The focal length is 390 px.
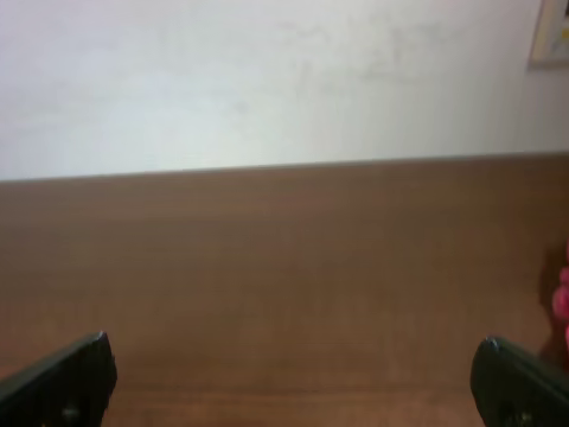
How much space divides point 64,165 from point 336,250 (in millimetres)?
482

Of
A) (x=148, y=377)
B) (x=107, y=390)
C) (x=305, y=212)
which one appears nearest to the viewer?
(x=107, y=390)

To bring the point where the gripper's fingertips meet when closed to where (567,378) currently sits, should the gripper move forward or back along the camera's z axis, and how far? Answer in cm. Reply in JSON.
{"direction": "back", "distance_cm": 2.8}

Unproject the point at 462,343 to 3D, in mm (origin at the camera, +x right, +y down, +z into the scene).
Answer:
(141, 102, 299)

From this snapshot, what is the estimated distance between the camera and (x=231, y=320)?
1.110 feet

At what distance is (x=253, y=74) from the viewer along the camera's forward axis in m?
0.558

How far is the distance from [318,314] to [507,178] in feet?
1.220

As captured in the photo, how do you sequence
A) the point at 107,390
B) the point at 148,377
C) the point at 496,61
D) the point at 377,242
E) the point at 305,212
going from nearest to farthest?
the point at 107,390 < the point at 148,377 < the point at 377,242 < the point at 305,212 < the point at 496,61

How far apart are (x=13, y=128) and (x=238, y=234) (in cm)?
42.7

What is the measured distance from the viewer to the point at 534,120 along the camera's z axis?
1.884ft

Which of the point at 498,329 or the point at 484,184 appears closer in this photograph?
the point at 498,329

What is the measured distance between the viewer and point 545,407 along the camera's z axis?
0.223 ft

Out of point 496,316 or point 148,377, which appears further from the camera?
point 496,316

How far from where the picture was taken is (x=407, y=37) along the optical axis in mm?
529

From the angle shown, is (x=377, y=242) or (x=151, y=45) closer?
(x=377, y=242)

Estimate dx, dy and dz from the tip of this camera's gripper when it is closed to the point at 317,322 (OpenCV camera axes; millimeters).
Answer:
(26, 59, 236)

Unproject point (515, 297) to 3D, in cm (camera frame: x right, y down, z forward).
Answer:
(20.6, 7.4, 33.6)

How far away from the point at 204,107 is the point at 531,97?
19.26 inches

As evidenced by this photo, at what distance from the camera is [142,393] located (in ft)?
0.928

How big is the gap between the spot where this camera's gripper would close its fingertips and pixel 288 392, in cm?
20.2

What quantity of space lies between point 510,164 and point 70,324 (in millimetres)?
603

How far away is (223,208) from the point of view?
515 millimetres

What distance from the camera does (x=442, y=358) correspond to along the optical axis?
0.944 feet

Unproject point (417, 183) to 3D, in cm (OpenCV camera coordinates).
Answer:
(18.8, -4.3, 53.7)

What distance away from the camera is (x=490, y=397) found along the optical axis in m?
0.086

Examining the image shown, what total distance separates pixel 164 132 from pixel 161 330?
0.359 m

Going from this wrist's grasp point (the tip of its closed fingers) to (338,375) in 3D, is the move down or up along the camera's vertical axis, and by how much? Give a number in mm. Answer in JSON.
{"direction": "down", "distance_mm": 85}
